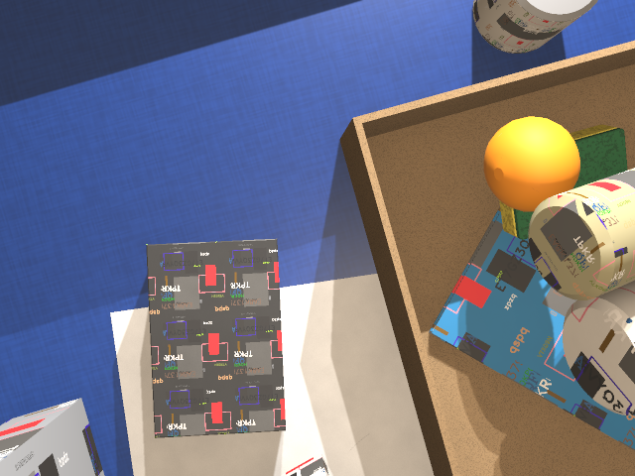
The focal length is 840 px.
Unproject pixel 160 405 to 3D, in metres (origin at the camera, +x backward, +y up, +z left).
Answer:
(-0.628, -0.125, 0.117)

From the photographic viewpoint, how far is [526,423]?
0.704 m

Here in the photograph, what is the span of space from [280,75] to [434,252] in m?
0.195

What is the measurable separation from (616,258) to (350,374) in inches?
9.92

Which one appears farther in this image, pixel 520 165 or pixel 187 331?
pixel 187 331

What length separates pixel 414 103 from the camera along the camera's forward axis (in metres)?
0.583

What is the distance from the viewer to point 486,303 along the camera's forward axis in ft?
2.264

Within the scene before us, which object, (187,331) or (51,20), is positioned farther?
(51,20)

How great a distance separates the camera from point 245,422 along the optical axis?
63.1cm

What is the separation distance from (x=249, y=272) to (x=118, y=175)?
149 mm

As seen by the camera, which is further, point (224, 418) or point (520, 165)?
point (224, 418)

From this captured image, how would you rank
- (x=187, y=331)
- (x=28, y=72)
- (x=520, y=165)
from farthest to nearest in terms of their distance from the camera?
1. (x=28, y=72)
2. (x=187, y=331)
3. (x=520, y=165)

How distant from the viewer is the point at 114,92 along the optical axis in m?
0.692

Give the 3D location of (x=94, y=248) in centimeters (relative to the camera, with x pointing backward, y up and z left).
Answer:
(-69.0, -0.9, 18.3)

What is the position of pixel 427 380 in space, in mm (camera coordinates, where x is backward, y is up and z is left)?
(-582, -99, -76)

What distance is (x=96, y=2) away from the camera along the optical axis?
69.2cm

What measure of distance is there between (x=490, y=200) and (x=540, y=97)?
97mm

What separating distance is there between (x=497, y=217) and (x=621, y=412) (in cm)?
18.1

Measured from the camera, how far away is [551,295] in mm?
693

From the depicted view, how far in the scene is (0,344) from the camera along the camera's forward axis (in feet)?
2.251

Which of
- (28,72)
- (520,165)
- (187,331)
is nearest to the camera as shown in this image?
(520,165)

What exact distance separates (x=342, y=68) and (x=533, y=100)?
16.2 centimetres

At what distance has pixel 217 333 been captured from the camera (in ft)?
2.067
